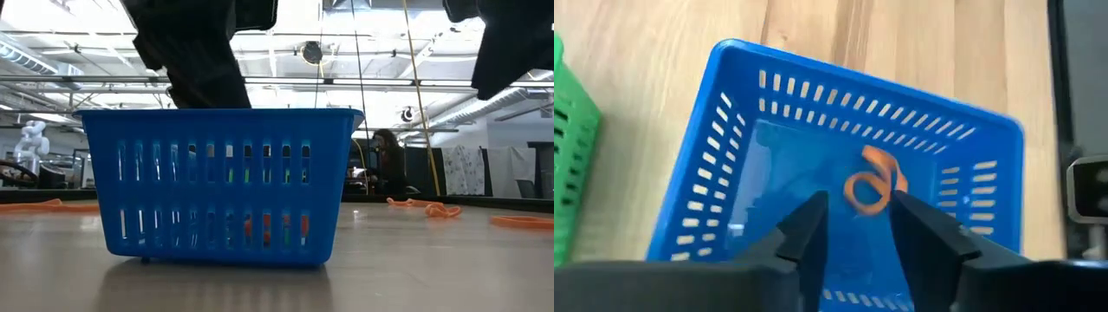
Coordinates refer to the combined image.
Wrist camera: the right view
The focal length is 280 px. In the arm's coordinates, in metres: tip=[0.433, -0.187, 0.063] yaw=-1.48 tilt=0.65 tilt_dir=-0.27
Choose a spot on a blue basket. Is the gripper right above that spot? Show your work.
Blue basket: at (728, 130)
Going straight down, the gripper lands at: (823, 215)
Gap right in the image: about -0.056 m
Gap up in the image: about 0.038 m
Image right, in the arm's axes = (cos(yaw), sin(yaw)) = (cos(-1.48), sin(-1.48)) = (0.091, -0.996)
Image up, in the arm's axes = (-sin(yaw), cos(yaw)) = (0.996, 0.091)
Move = gap right * image right + gap up * image up = -0.056 * (0.091, -0.996) + 0.038 * (0.996, 0.091) = (0.033, 0.059) m
Goal = tip + move = (0.433, -0.187) + (0.033, 0.059) = (0.466, -0.128) m
Distance to move = sqrt(0.033^2 + 0.059^2) = 0.068 m
Lined up (within 0.02 m)? 0.068 >= 0.02, so no
